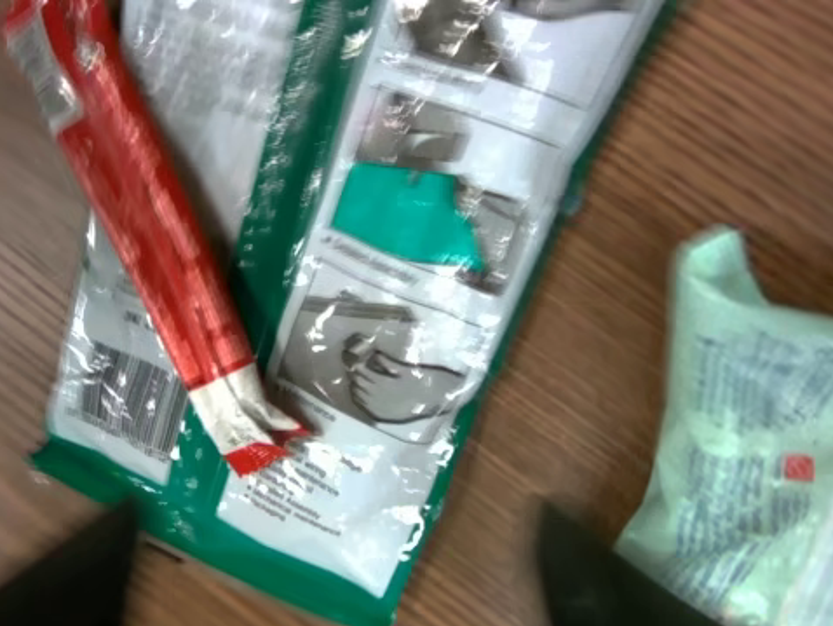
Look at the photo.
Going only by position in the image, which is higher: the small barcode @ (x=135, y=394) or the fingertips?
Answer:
the small barcode @ (x=135, y=394)
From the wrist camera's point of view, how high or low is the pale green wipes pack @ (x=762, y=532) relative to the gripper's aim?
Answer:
down 25 millimetres
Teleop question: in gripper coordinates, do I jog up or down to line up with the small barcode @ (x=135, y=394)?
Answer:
down
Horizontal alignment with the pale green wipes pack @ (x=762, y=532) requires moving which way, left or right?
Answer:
right
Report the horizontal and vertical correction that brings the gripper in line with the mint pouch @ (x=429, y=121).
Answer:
right 24 millimetres, up 55 millimetres
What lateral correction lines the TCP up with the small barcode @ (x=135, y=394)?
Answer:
left 70 millimetres
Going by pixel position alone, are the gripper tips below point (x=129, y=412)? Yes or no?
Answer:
yes
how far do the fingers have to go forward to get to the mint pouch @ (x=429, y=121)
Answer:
85 millimetres
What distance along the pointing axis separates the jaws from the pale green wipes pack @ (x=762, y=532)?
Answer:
22 millimetres
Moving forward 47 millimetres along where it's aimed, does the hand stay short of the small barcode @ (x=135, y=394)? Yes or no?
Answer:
yes
